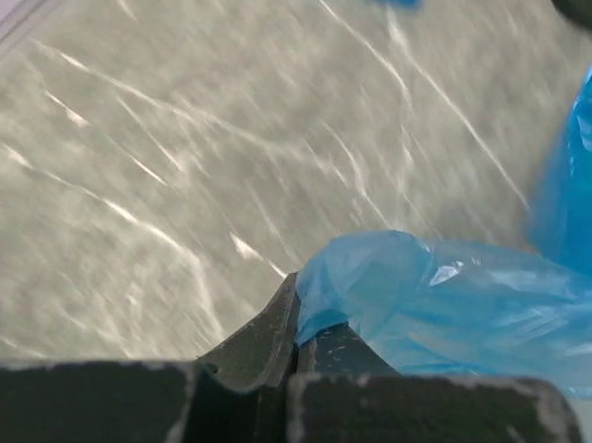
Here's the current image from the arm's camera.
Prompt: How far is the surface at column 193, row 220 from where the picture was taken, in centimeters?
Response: Around 38.2 cm.

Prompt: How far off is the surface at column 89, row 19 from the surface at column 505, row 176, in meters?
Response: About 0.404 m apart.

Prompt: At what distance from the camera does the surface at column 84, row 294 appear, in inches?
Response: 14.7 in.

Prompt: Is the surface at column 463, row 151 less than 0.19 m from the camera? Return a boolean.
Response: false

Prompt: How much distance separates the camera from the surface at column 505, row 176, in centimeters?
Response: It's roughly 36.6 cm from the lens.

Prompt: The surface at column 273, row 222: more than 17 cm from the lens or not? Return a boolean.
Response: true

